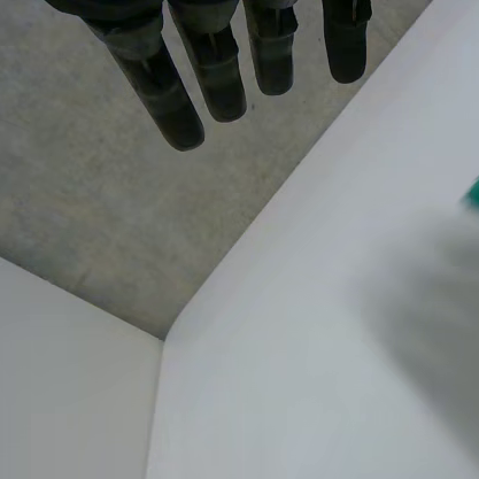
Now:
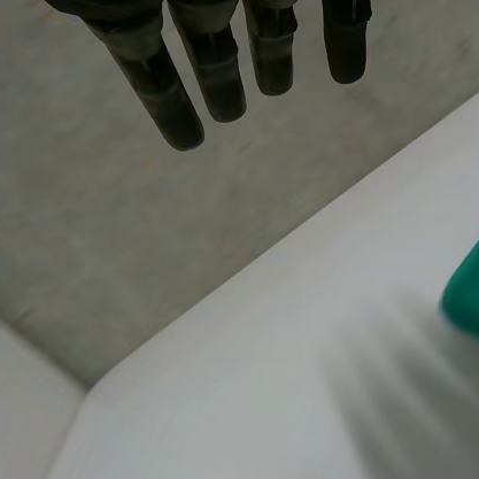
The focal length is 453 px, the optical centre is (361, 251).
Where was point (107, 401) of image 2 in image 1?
[187, 339]
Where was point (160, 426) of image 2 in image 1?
[251, 337]
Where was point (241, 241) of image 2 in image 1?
[274, 157]
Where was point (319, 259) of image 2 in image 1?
[365, 143]
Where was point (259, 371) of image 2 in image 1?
[339, 256]
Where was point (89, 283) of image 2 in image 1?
[134, 232]
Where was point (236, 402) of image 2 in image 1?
[325, 289]
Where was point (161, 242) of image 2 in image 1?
[194, 176]
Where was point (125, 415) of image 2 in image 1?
[211, 342]
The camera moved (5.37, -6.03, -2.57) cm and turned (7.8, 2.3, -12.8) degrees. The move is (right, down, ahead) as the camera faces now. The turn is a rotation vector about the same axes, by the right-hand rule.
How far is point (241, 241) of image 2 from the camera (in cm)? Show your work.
In image 1: (274, 157)
Lens distortion: small
Corrected for the turn = (274, 157) rotated by (-7.8, -2.3, 12.8) degrees = (273, 200)
Shift in y = 200 − 241 = -41 px
Pixels from centre = 200 − 251 = -51 px
Depth = (focal length × move down − pixels from centre × move ahead) ÷ shift = (453 × (-6.03) − (-51) × (-2.57)) ÷ (-41) = (-2731.59 − 131.07) ÷ (-41) = -2862.66 ÷ (-41) = 69.8 cm
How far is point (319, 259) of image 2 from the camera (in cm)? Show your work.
In image 1: (365, 143)
Lens distortion: small
Corrected for the turn = (365, 143) rotated by (-7.8, -2.3, 12.8) degrees = (364, 208)
Shift in y = 208 − 259 = -51 px
Pixels from centre = 208 − 251 = -43 px
Depth = (focal length × move down − pixels from centre × move ahead) ÷ shift = (453 × (-6.03) − (-43) × (-2.57)) ÷ (-51) = (-2731.59 − 110.51) ÷ (-51) = -2842.1 ÷ (-51) = 55.7 cm
